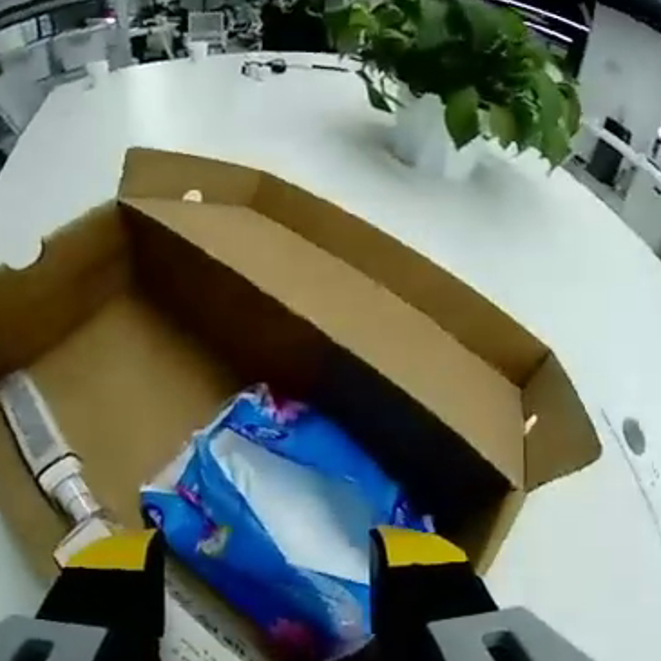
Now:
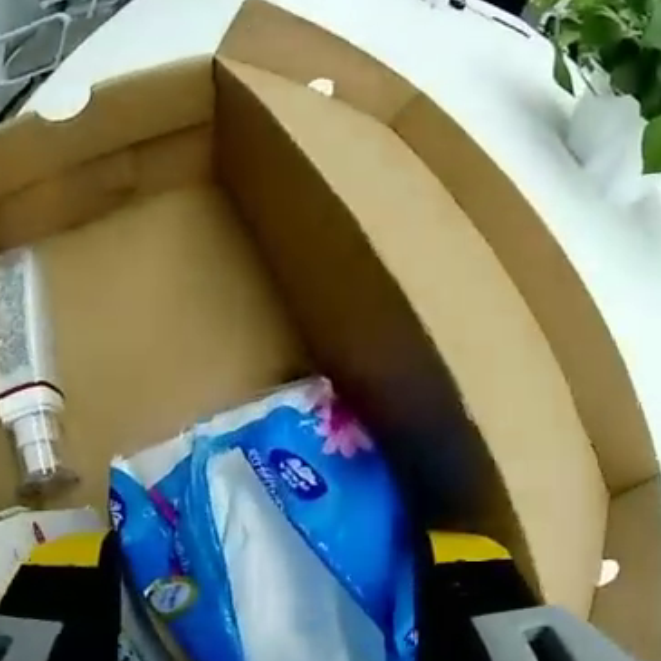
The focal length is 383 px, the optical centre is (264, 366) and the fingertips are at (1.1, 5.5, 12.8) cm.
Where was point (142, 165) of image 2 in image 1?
[87, 288]
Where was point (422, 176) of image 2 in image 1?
[279, 231]
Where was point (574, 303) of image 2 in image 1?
[421, 272]
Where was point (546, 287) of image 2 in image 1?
[395, 269]
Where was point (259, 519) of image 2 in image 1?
[255, 462]
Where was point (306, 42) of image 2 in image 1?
[178, 168]
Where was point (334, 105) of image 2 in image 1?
[206, 207]
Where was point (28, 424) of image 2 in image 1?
[67, 486]
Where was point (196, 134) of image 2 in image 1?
[119, 255]
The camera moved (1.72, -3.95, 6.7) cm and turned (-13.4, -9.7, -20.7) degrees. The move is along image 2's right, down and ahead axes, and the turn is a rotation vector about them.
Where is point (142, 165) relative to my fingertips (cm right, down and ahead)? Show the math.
In image 1: (87, 288)
Lens distortion: large, but it has little effect on this depth
Corrected for the turn = (87, 288) rotated by (13.4, 9.7, 20.7) degrees = (203, 147)
Parallax in x = 203 − 142 = 61 px
Pixels from centre = 203 − 264 = -61 px
Depth = (focal length × move right − pixels from centre × move ahead) ÷ parallax = (383 × 1.72 − (-61) × 6.7) ÷ 61 = (658.76 − (-408.7)) ÷ 61 = 1067.46 ÷ 61 = 17.5 cm
Right of the camera ≈ -6.4 cm
Down from the camera ≈ -10.7 cm
Offset = (right, down, depth) − fingertips = (-6.4, -10.7, 17.5) − (1.1, 5.5, 12.8) = (-7.5, -16.2, 4.7) cm
If I closed now, would that point be between the fingertips? no
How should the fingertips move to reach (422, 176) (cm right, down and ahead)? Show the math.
In image 1: (279, 231)
Lens distortion: too large to triangulate
Depth by eye ≈ 19.1 cm
Right of the camera ≈ 9.3 cm
Down from the camera ≈ -11.2 cm
Offset = (right, down, depth) − fingertips = (9.3, -11.2, 19.1) − (1.1, 5.5, 12.8) = (8.2, -16.7, 6.3) cm
If I closed now, would that point be between the fingertips? no
